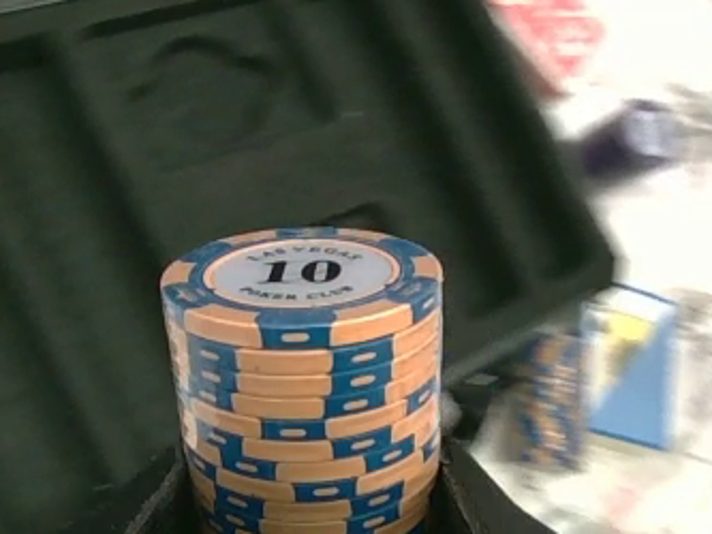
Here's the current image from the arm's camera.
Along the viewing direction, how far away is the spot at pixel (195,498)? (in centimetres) 12.8 cm
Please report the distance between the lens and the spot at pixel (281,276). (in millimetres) 118 mm
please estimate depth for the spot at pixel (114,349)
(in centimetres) 32.0 cm
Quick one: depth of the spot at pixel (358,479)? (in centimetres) 11.2 cm
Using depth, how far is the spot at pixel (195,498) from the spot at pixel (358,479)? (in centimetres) 3.1 cm
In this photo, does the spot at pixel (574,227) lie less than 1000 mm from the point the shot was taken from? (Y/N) Y
